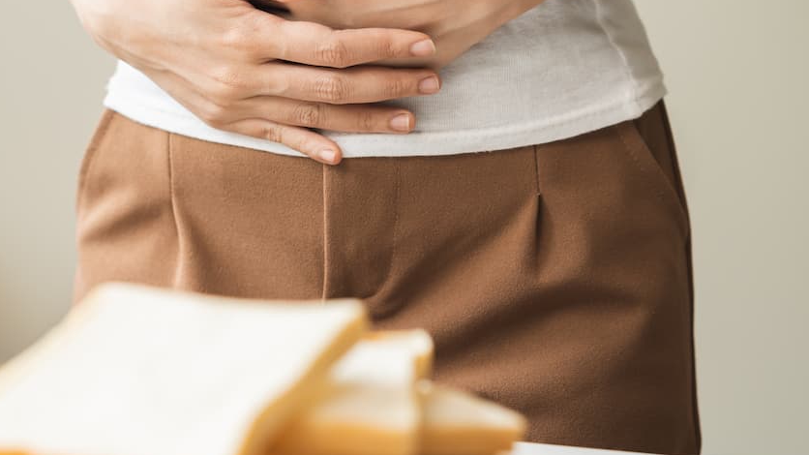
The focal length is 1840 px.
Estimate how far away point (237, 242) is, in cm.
106.9
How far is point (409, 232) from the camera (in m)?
1.027
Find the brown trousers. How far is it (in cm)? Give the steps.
Location: (436, 258)
Edges: (79, 180), (687, 315)
Apparent span = sqrt((687 - 79)**2 + (315 - 180)**2) = 623 px
Actual span ~ 35.0 cm
Distance from the camera = focal length * actual span / apparent span = 1840 * 35.0 / 623 = 103.4 cm
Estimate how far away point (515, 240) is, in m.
1.024
